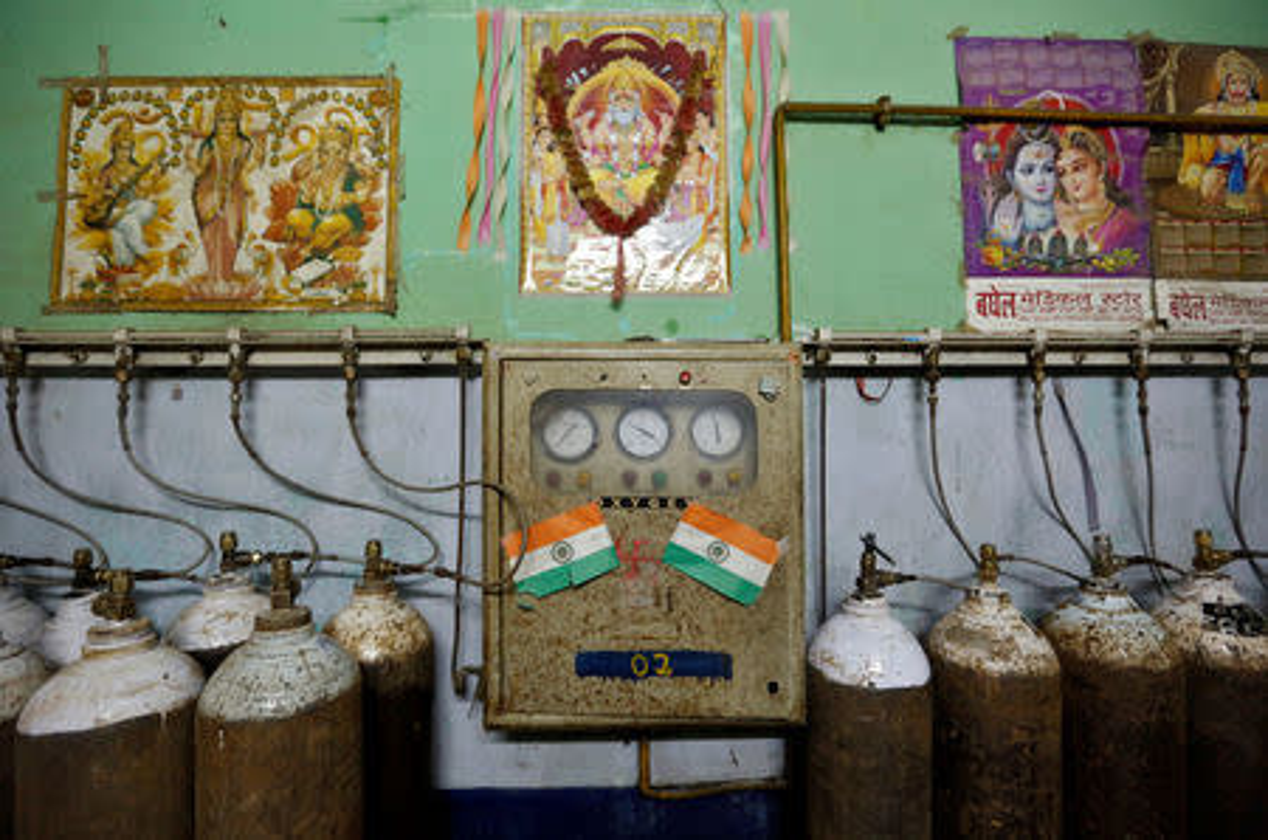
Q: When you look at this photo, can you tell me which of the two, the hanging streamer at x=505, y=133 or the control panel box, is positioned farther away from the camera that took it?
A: The hanging streamer
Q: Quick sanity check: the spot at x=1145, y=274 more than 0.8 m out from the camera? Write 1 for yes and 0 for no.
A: 1
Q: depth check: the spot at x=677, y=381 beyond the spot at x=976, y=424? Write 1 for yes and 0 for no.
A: 0
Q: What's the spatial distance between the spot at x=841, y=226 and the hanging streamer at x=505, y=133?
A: 0.70 m
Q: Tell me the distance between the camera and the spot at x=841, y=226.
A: 1.31 m
